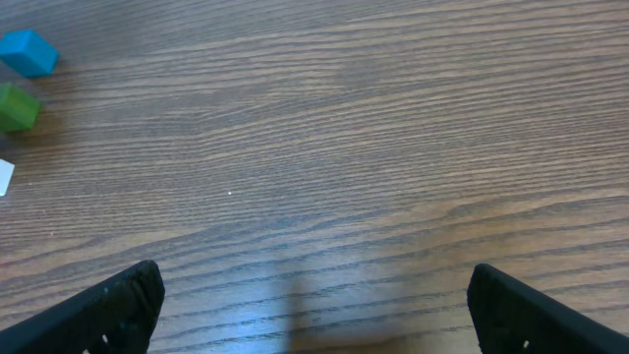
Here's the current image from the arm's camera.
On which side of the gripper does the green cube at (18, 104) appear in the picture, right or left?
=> Left.
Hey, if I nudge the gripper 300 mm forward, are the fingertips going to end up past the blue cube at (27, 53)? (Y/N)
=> Y.
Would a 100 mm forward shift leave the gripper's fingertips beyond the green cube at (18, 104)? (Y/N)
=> N.
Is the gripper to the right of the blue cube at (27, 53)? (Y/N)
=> Y.
